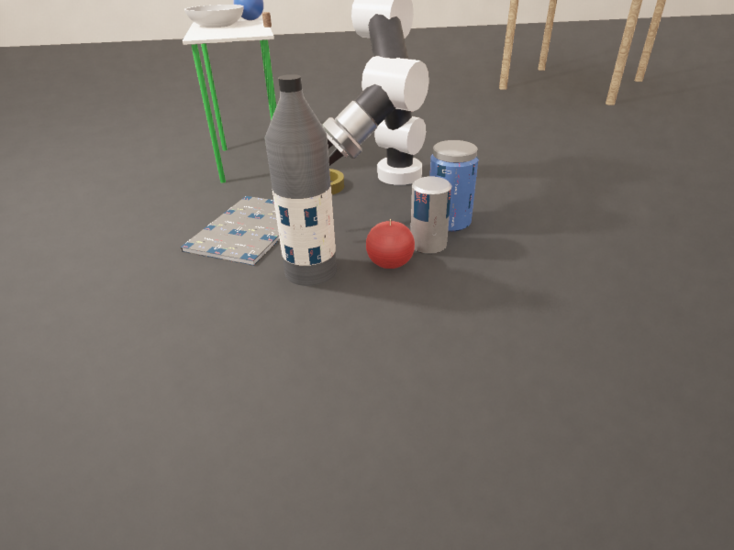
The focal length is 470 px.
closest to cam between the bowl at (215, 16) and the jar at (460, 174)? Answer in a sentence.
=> Out of the bowl at (215, 16) and the jar at (460, 174), closest to the camera is the jar.
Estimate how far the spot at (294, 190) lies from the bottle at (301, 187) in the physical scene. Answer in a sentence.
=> The actual distance between the bottle at (301, 187) and the spot at (294, 190) is close to 1.2 cm.
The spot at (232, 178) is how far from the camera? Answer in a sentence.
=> From where the picture was taken, the spot at (232, 178) is about 113.7 cm away.
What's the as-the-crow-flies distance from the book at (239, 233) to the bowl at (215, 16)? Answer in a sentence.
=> The book at (239, 233) and the bowl at (215, 16) sit about 49.9 cm from each other.
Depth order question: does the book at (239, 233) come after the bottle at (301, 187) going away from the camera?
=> Yep.
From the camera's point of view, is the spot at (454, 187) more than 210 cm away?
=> Nope.
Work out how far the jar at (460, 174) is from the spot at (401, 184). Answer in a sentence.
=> The jar at (460, 174) and the spot at (401, 184) sit about 25.9 cm from each other.
